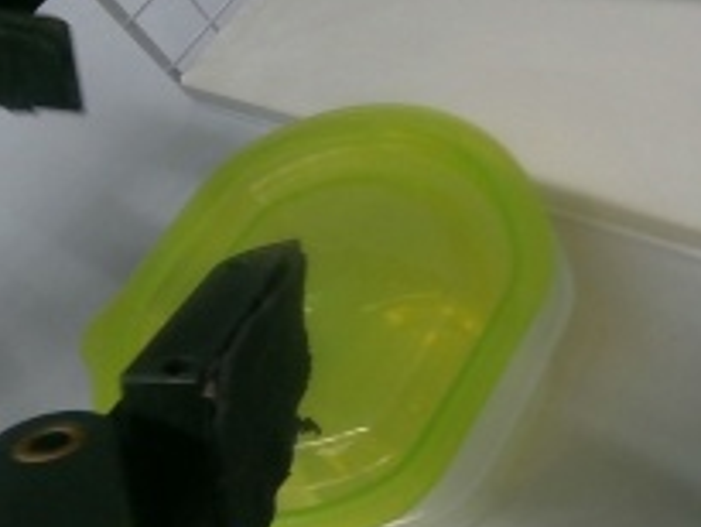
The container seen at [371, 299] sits 16.1 cm from the camera.
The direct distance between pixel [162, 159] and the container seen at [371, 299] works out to 19.7 cm.
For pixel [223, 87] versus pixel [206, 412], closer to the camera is pixel [206, 412].
